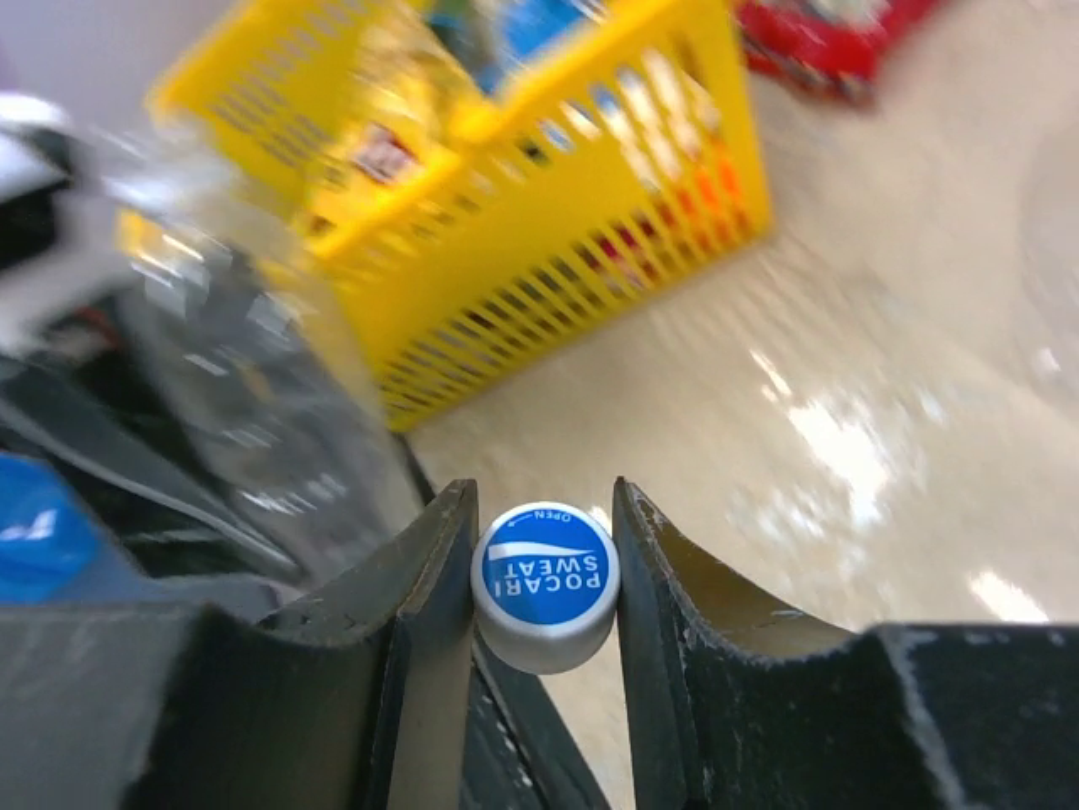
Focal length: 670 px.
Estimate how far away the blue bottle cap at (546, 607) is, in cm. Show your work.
Actual size ≈ 3.2 cm
Edge pixels: (546, 502), (546, 672)
Size in pixels = 672 - 502 = 170 px
Depth = focal length · actual size / size in pixels = 670 · 3.2 / 170 = 12.6 cm
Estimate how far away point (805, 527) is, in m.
0.410
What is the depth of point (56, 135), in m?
0.225
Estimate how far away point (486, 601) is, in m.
0.121
